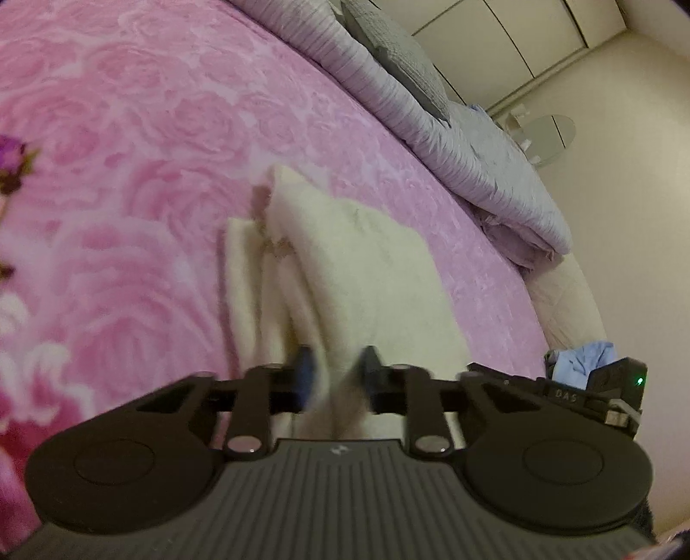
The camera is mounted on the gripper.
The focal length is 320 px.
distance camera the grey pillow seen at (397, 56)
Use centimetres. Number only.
68.6
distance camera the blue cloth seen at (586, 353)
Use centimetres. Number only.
90.6
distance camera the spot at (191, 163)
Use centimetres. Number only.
23.4
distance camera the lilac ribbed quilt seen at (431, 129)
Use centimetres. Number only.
79.9
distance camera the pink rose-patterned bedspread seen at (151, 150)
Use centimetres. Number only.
20.7
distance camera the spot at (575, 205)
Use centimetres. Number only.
139.9
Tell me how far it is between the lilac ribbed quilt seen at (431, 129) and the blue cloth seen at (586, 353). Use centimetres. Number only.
96.3
